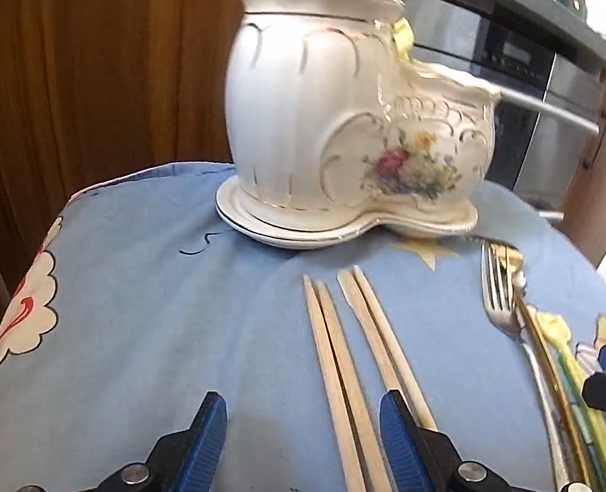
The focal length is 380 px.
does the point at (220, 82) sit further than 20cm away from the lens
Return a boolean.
True
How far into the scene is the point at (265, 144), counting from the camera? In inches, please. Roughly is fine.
The depth is 7in.
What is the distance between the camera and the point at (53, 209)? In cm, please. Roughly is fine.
Around 40cm.
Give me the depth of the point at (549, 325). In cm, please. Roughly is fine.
19cm, roughly.
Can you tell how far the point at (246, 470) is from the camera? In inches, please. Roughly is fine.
4in or so.
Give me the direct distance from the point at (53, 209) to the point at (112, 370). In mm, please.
That's roughly 363mm.
